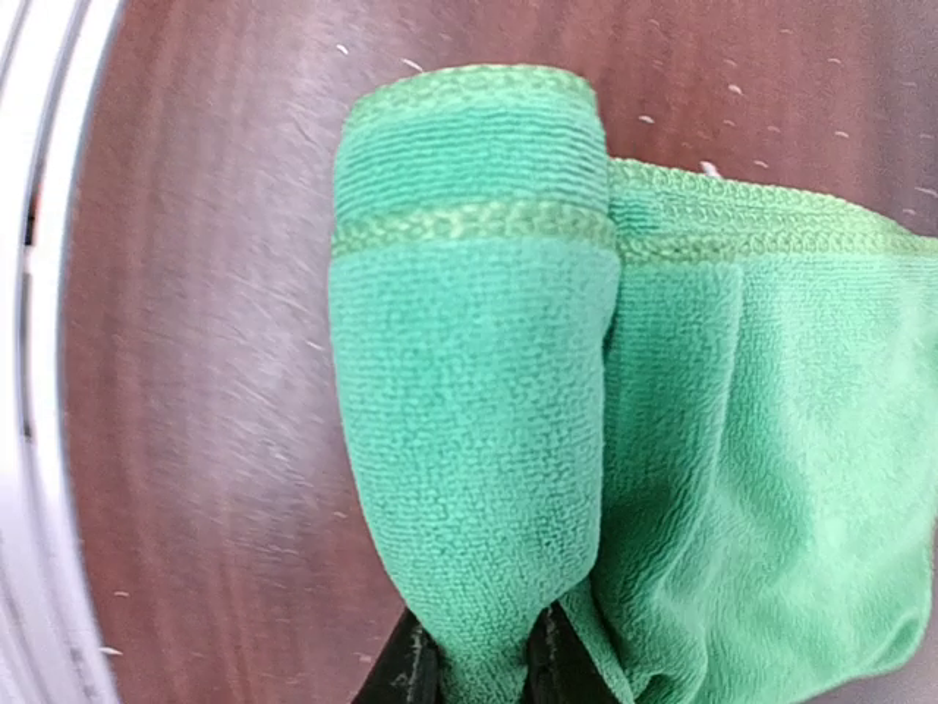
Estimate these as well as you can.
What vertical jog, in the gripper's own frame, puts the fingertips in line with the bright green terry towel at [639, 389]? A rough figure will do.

It's 4 cm up.

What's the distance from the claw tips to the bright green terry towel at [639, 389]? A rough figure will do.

6 cm from the fingertips.

